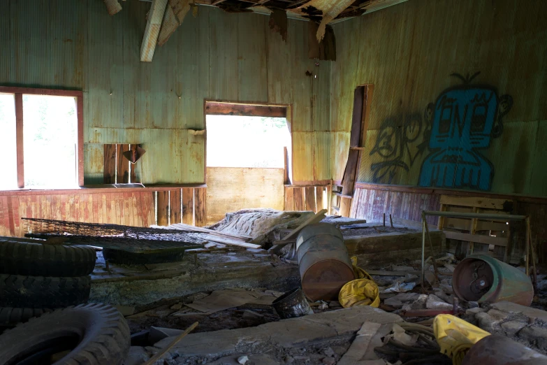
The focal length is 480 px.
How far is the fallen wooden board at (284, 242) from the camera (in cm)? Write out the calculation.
Edges: (273, 242), (295, 242)
Real size ≈ 34.7 cm
Size in pixels = 295 - 273 = 22 px
Depth = focal length × real size / size in pixels = 480 × 34.7 / 22 = 757.1 cm
